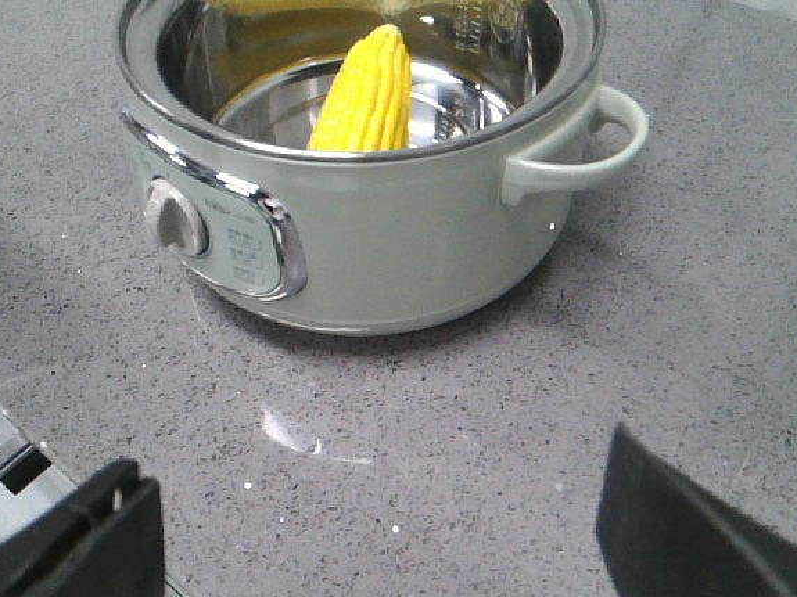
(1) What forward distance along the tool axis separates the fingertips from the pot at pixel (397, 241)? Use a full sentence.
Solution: The axial distance from the jaws to the pot at pixel (397, 241) is 0.196 meters.
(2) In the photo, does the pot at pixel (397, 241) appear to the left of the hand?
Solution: Nope.
